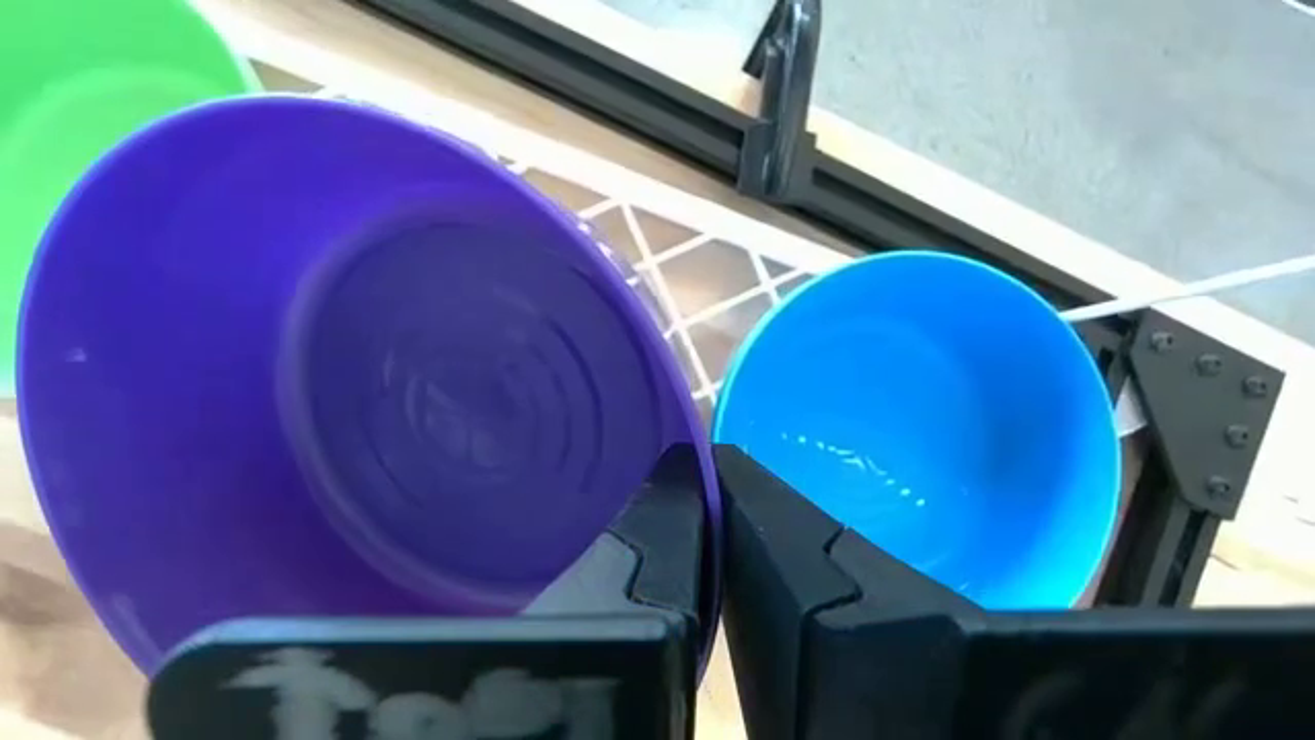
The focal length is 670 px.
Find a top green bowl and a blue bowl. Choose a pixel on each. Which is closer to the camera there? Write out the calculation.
Top green bowl: pixel (111, 62), depth ≈ 19.9 cm
Blue bowl: pixel (915, 399), depth ≈ 23.2 cm
Compare the depths: 19.9 < 23.2
Answer: top green bowl
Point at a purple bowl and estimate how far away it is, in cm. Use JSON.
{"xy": [358, 408], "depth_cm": 14.1}
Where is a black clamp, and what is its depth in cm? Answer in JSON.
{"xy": [777, 153], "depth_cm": 22.4}
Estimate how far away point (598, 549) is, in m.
0.071
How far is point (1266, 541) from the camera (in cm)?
26.5
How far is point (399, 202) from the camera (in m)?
0.123
